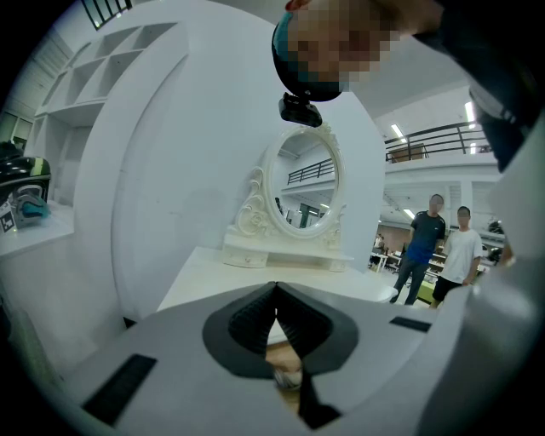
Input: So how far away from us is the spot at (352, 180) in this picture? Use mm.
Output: Estimated at 808 mm.
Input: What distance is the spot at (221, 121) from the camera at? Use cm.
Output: I'd estimate 52.0 cm.
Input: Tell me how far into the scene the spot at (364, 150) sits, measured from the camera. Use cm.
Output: It's about 85.3 cm away.
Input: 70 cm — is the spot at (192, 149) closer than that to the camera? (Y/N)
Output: Y
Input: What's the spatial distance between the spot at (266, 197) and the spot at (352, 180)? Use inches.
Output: Straight line: 26.2 in.
